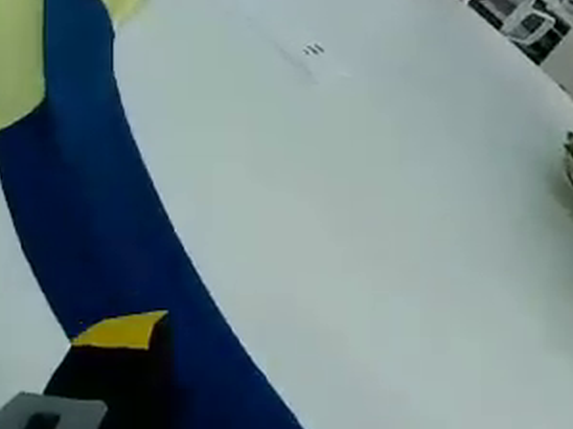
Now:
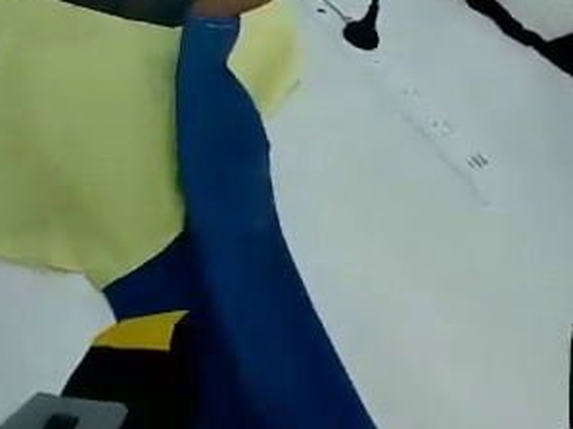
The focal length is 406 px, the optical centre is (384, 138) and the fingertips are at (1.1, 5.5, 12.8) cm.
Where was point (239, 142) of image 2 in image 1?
[89, 36]
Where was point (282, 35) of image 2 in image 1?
out of view
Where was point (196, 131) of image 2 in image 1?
[58, 31]
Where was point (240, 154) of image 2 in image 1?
[90, 43]
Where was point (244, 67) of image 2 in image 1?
out of view
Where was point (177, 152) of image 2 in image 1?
[42, 49]
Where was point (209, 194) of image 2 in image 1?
[65, 73]
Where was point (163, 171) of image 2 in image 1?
[31, 63]
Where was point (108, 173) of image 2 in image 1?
out of view
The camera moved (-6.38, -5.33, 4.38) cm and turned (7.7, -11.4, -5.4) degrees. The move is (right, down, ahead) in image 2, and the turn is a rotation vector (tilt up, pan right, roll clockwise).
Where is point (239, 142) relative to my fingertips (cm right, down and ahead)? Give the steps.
Match in image 1: (89, 36)
Lens distortion: too large to triangulate
Depth ≈ 20.7 cm
Right of the camera ≈ -7.8 cm
Down from the camera ≈ 0.2 cm
From the fingertips = (right, down, depth) - fingertips = (-7.8, 0.2, 20.7) - (1.1, 5.5, 12.8) = (-8.9, -5.3, 7.9) cm
Would closing now pinch that exact spot? no
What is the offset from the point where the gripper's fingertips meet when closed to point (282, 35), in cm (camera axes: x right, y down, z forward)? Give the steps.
Match in image 1: out of view, so can't triangulate
Depth ≈ 28.5 cm
Right of the camera ≈ -7.5 cm
Down from the camera ≈ -7.6 cm
From the fingertips = (right, down, depth) - fingertips = (-7.5, -7.6, 28.5) - (1.1, 5.5, 12.8) = (-8.6, -13.1, 15.7) cm
Would closing now pinch that exact spot? no
